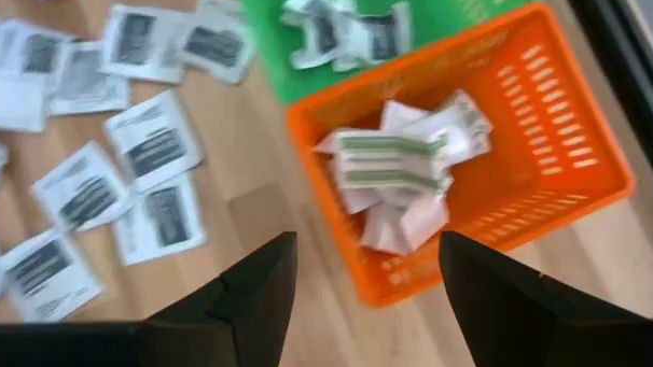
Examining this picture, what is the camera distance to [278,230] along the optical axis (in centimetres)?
23.2

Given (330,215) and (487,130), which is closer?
(330,215)

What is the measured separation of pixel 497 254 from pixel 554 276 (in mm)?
180

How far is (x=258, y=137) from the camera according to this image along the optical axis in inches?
9.39

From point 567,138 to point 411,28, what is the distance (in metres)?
0.122

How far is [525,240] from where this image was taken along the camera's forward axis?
6.67 inches

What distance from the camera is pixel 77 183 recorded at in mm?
239

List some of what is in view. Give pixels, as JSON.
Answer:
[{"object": "orange mesh basket", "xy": [572, 152]}, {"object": "green mesh basket", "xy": [462, 12]}]

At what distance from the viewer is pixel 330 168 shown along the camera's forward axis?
20.5cm

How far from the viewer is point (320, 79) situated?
23.8 centimetres

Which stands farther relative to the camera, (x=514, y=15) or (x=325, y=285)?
(x=325, y=285)

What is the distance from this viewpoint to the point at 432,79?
21.4 centimetres

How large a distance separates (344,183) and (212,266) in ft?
0.345

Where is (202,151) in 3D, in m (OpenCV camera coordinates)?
(-0.084, -0.022, 0.239)

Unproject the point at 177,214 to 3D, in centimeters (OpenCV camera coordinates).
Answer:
(-9.9, 2.1, 23.5)

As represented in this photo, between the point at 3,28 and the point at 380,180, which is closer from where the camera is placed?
the point at 380,180

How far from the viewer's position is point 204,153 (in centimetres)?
23.9
